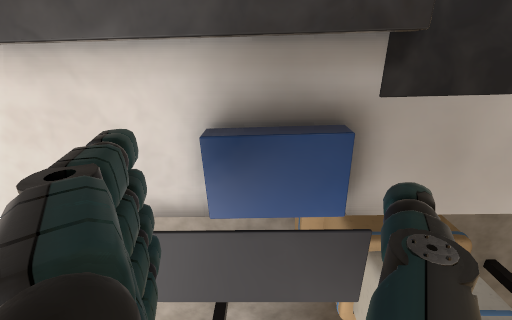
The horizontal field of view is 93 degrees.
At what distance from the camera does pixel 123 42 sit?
0.710 ft

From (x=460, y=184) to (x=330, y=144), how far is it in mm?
168

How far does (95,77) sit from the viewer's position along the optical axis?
22.8 cm

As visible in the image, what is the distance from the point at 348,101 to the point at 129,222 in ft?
0.68

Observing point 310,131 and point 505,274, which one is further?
point 505,274

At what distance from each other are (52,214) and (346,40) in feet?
0.76

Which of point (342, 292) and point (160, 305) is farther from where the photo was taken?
point (160, 305)

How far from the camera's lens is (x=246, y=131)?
0.23 meters

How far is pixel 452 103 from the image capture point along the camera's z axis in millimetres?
231

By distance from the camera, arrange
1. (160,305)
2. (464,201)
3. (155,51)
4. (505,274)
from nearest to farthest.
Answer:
(155,51) → (464,201) → (505,274) → (160,305)

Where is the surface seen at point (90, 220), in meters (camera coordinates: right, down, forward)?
(-0.042, 0.015, 0.062)

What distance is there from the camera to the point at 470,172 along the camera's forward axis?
25.8 cm

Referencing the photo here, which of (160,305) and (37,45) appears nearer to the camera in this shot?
(37,45)

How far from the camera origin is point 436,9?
20.1 cm

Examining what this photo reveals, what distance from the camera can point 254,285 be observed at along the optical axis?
0.959 ft

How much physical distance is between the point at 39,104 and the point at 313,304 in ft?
5.23

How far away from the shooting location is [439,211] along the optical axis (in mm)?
278

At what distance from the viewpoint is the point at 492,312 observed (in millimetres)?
496

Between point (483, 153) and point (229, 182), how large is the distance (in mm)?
262

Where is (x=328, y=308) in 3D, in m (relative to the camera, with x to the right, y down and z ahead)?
(0.431, 0.882, 1.439)

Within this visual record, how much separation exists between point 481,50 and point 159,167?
12.74 inches

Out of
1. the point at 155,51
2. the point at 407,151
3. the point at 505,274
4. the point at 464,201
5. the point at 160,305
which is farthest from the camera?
the point at 160,305

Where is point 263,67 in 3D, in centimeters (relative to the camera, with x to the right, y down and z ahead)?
(0.7, -8.5, 22.2)
